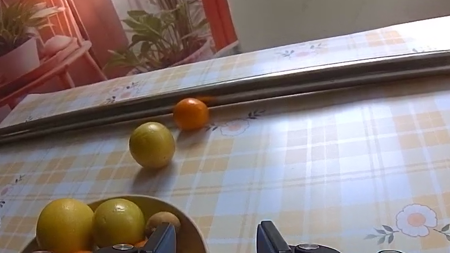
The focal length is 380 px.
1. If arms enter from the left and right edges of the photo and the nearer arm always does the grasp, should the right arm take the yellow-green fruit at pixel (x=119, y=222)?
No.
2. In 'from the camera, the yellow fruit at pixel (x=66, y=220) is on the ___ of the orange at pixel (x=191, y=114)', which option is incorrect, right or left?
Right.
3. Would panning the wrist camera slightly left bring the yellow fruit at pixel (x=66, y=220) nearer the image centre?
Yes.
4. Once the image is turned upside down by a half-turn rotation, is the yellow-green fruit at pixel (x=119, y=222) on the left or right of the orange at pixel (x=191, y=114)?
Right.
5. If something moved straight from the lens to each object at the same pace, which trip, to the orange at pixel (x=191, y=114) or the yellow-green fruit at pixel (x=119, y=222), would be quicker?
The yellow-green fruit.
